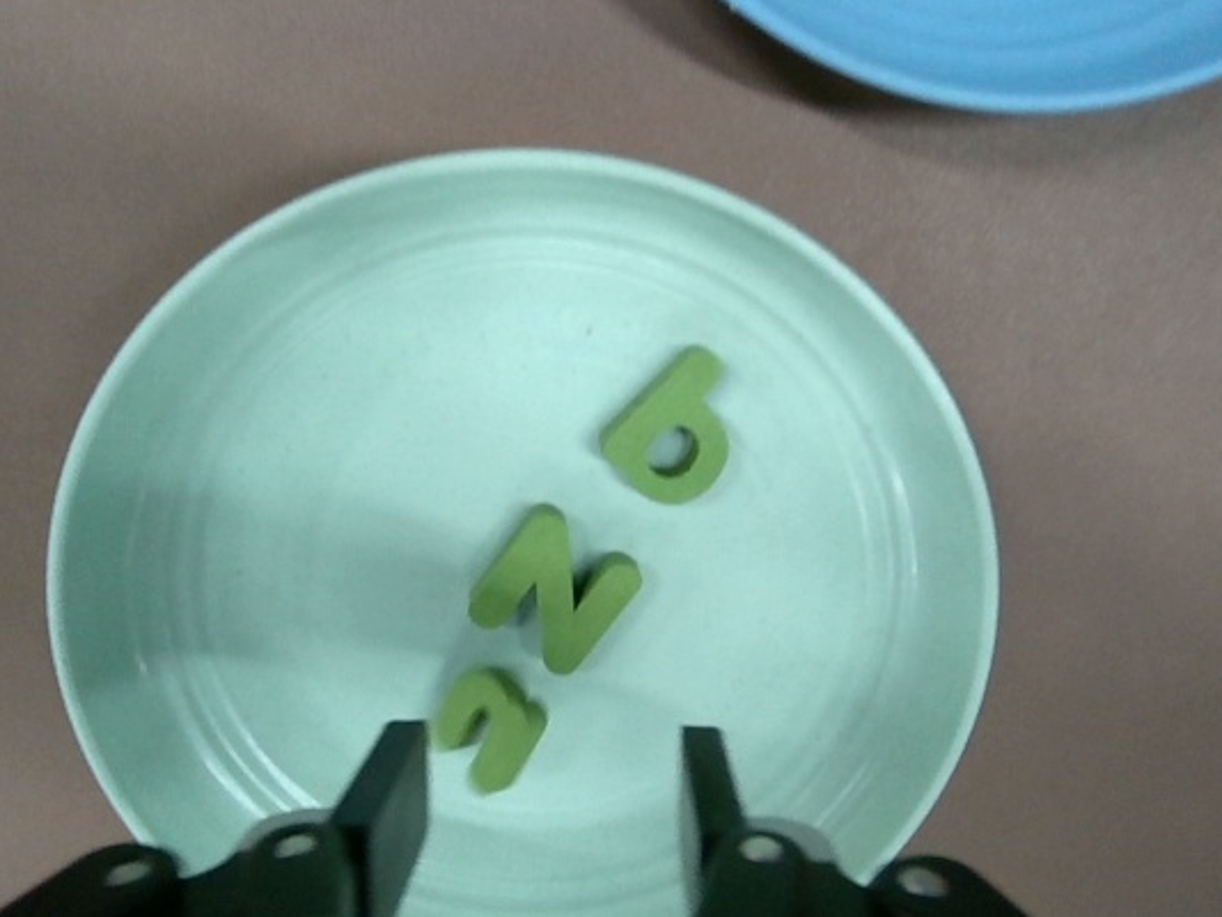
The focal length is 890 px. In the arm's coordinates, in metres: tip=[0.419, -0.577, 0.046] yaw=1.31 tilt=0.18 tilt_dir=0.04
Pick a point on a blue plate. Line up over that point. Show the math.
Blue plate: at (996, 5)
Going straight down, the gripper lands at: (553, 674)
Error right in the picture ≈ 0.093 m
Error up in the picture ≈ 0.145 m
Picture right, in the arm's axes = (cos(yaw), sin(yaw)) = (cos(1.31), sin(1.31)) = (0.258, 0.966)
Picture up, in the arm's axes = (-sin(yaw), cos(yaw)) = (-0.966, 0.258)
Move = error right × picture right + error up × picture up = 0.093 × (0.258, 0.966) + 0.145 × (-0.966, 0.258) = (-0.116, 0.127) m
Target = tip + move = (0.419, -0.577) + (-0.116, 0.127) = (0.303, -0.450) m
Distance to move = √((-0.116)² + 0.127²) = 0.172 m
Lined up to begin with (within 0.02 m)? 0.172 ≥ 0.02, so no
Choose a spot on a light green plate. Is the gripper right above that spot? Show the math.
Light green plate: at (400, 365)
Going straight down, the gripper lands at: (553, 674)
Error right in the picture ≈ -0.030 m
Error up in the picture ≈ 0.075 m
Picture right, in the arm's axes = (cos(yaw), sin(yaw)) = (cos(1.31), sin(1.31)) = (0.258, 0.966)
Picture up, in the arm's axes = (-sin(yaw), cos(yaw)) = (-0.966, 0.258)
Move = error right × picture right + error up × picture up = -0.030 × (0.258, 0.966) + 0.075 × (-0.966, 0.258) = (-0.080, -0.010) m
Target = tip + move = (0.419, -0.577) + (-0.080, -0.010) = (0.339, -0.587) m
Distance to move = √((-0.080)² + (-0.010)²) = 0.081 m
Lined up (within 0.02 m)? 0.081 ≥ 0.02, so no
